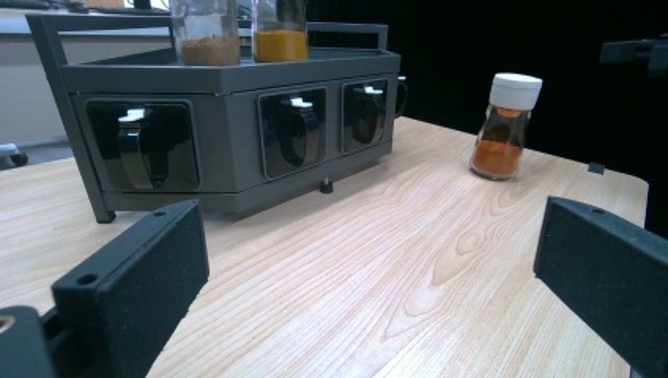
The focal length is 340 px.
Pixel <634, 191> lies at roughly 526 millimetres from the camera.
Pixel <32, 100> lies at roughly 1256 millimetres from the camera.
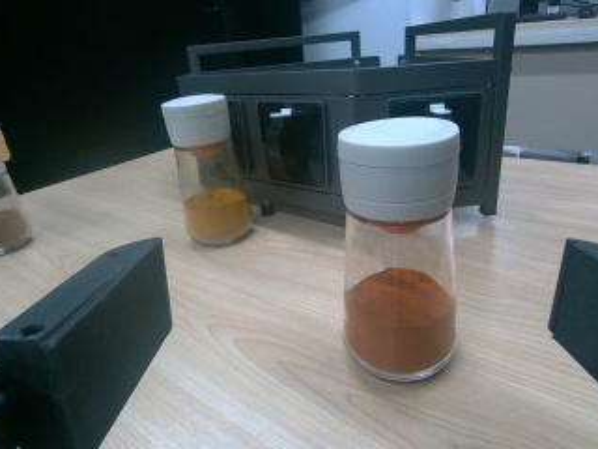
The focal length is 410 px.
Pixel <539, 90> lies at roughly 1457 millimetres from the camera.
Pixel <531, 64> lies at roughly 1434 millimetres from the camera.
